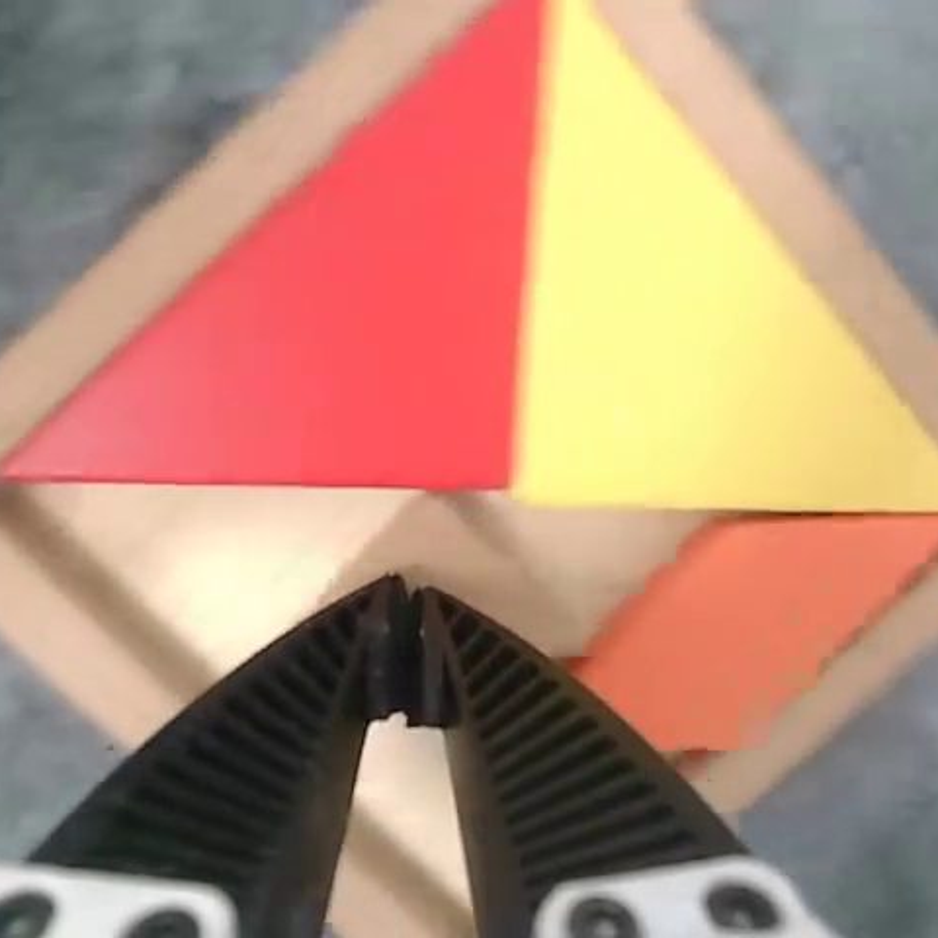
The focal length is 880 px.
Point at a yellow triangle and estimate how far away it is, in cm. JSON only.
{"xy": [694, 380], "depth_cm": 12.4}
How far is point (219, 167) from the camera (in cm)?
11.3
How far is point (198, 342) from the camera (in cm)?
11.7
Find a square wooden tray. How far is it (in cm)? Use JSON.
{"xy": [133, 591], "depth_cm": 12.8}
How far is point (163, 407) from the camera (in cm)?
11.8
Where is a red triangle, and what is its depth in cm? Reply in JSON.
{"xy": [342, 350], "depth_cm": 11.9}
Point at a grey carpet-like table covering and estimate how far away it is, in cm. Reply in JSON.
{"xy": [8, 131], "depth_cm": 11.7}
